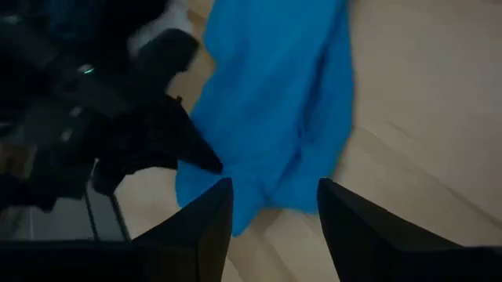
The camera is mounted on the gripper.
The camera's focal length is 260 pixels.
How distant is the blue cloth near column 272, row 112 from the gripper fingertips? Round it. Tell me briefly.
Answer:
14 centimeters, roughly.
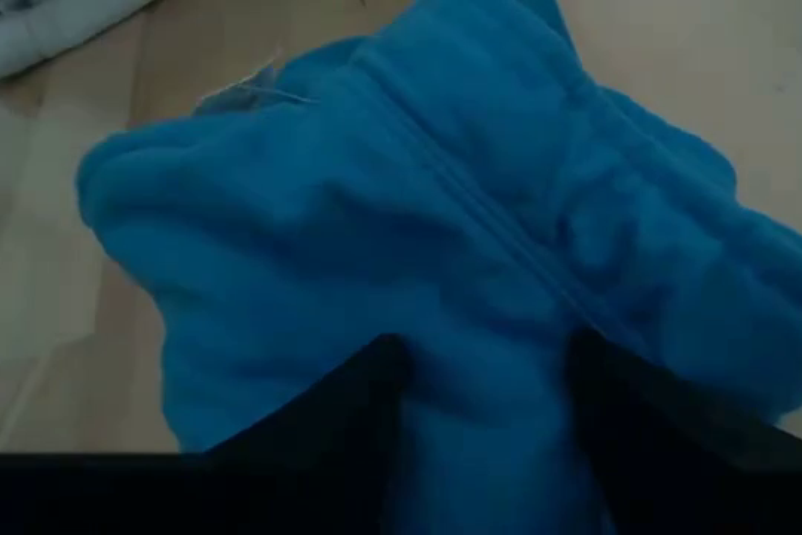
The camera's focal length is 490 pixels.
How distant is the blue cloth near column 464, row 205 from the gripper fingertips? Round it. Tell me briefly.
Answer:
3 centimeters, roughly.
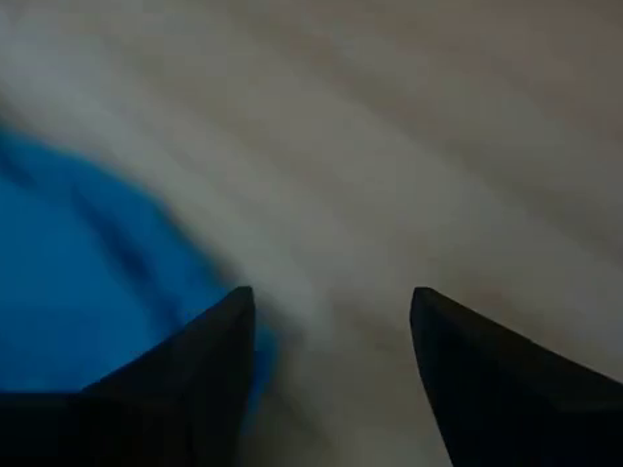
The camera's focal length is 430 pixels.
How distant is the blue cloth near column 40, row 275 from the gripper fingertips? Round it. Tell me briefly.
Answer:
14 centimeters, roughly.
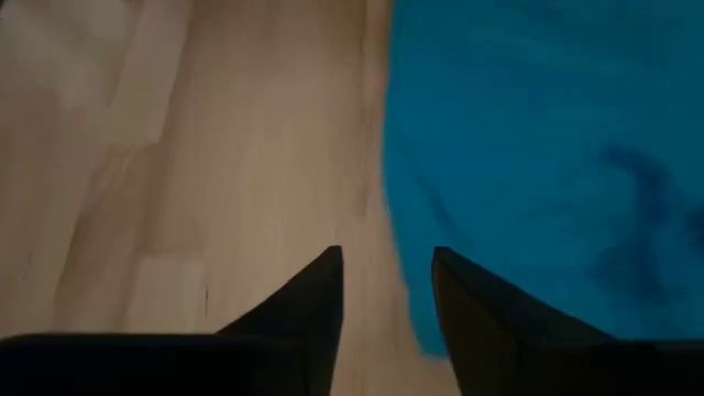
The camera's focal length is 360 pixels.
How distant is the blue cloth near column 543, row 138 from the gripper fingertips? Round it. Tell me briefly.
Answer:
14 centimeters, roughly.
